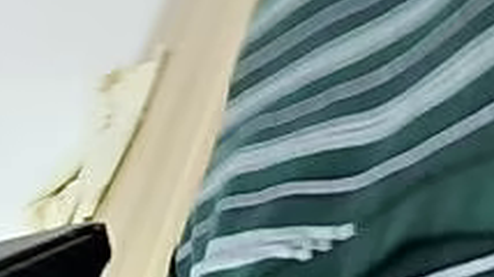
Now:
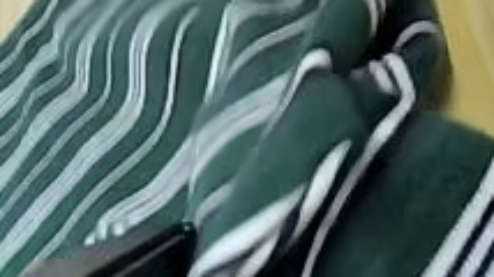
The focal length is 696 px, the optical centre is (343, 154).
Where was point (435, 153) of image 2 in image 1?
moved
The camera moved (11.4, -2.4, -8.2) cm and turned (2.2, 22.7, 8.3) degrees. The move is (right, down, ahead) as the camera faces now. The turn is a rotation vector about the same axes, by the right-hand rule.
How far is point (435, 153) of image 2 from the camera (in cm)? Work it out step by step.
Match in image 1: it moved, so can't triangulate
Depth by eye ~ 10.1 cm
